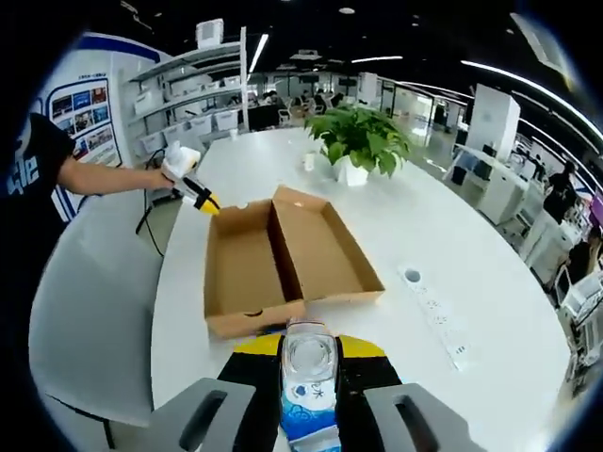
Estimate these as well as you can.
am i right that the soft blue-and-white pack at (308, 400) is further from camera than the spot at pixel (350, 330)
no
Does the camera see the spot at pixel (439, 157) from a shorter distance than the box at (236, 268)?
no
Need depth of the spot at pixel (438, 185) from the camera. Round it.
82 centimetres from the camera.
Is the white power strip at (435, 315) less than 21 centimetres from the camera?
no
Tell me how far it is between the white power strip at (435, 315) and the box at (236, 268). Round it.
Roughly 45 centimetres in a straight line.
